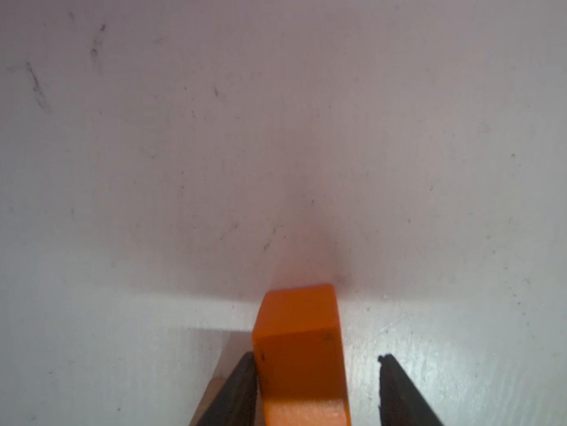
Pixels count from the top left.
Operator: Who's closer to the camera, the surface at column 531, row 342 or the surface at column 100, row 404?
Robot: Weighing the surface at column 531, row 342 against the surface at column 100, row 404 for camera distance, the nearer is the surface at column 531, row 342.
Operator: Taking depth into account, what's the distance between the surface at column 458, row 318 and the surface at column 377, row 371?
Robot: distance from the surface at column 458, row 318 to the surface at column 377, row 371 is roughly 0.04 m
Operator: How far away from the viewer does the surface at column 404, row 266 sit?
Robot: The image puts the surface at column 404, row 266 at a depth of 0.11 m.
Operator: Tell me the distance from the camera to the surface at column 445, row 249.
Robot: The surface at column 445, row 249 has a depth from the camera of 0.10 m.
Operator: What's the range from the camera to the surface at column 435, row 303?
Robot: From the look of it, the surface at column 435, row 303 is 0.11 m from the camera.
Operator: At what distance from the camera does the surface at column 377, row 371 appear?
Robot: In this image, the depth of the surface at column 377, row 371 is roughly 0.12 m.
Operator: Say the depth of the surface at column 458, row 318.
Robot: The surface at column 458, row 318 lies at roughly 0.11 m from the camera.
